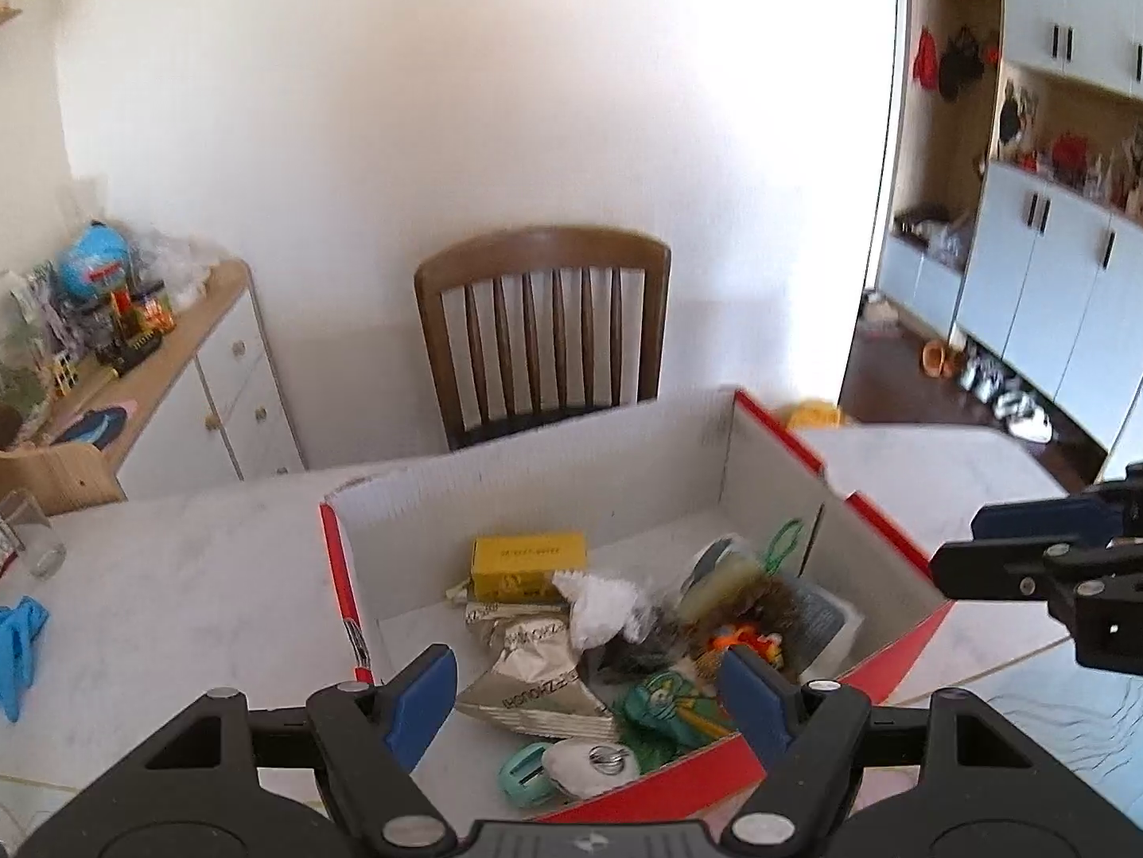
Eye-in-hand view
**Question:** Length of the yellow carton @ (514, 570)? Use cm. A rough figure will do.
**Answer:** Around 7 cm.

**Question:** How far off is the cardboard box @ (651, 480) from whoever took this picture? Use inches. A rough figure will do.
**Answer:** Around 16 in.

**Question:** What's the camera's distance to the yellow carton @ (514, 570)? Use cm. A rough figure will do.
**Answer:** Around 35 cm.

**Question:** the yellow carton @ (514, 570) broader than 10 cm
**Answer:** No.

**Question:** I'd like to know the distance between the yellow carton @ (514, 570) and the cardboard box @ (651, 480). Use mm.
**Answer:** Around 121 mm.

